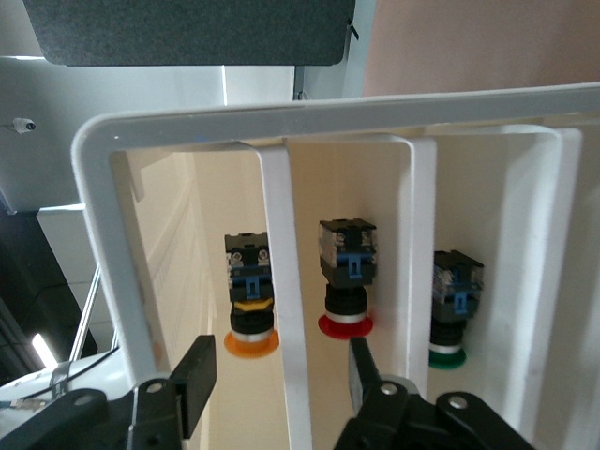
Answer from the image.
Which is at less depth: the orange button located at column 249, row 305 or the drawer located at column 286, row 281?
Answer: drawer
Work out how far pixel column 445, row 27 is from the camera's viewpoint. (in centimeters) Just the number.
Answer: 38
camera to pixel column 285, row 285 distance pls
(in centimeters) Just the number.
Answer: 16
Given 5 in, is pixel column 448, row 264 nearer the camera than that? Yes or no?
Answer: no
